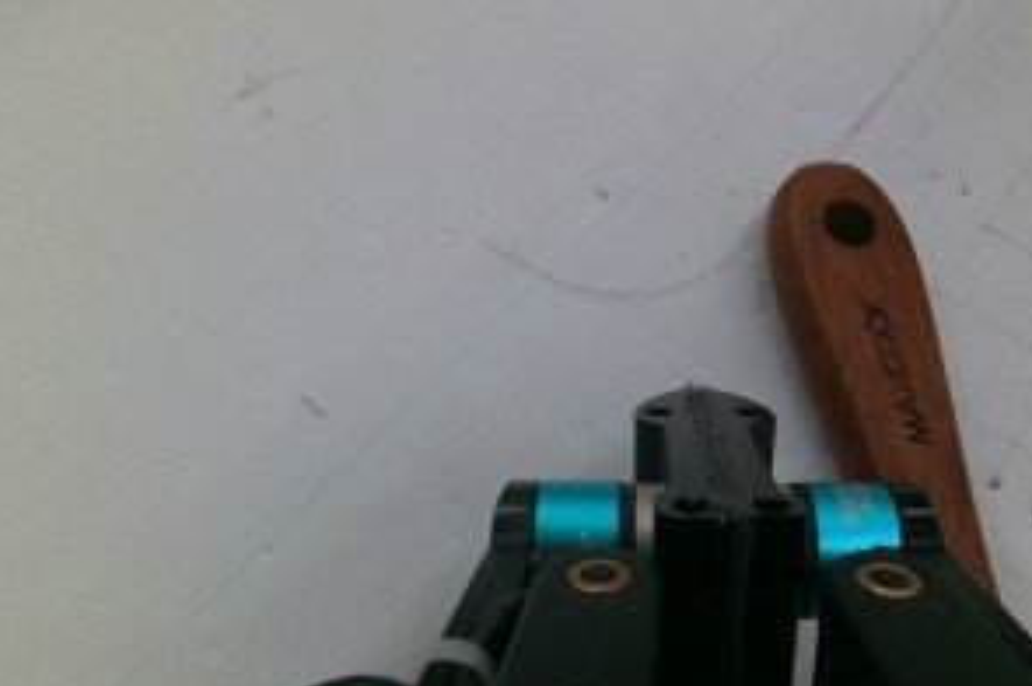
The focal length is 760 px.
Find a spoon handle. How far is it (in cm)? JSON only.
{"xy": [879, 344], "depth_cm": 12.0}
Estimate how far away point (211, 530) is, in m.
0.114
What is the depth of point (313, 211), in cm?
14.4
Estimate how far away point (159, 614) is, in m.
0.108
